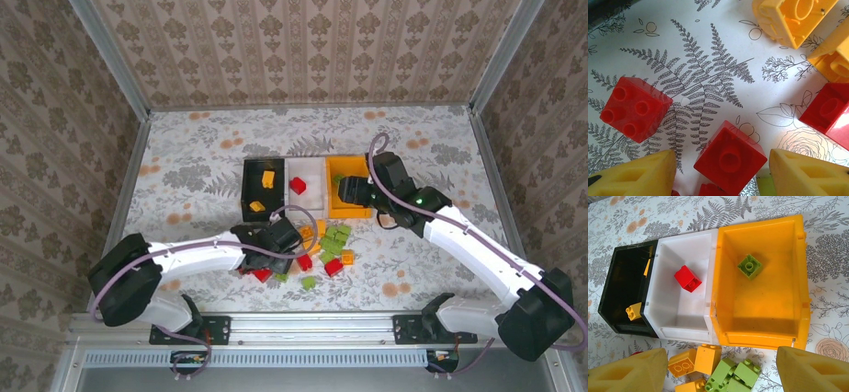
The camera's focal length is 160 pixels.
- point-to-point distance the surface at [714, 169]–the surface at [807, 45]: 9.9cm
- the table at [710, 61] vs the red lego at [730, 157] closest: the red lego
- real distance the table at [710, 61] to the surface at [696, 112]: 3.7cm
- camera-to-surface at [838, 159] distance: 11.1cm
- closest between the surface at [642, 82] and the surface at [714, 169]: the surface at [714, 169]
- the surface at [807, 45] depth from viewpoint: 10.6cm
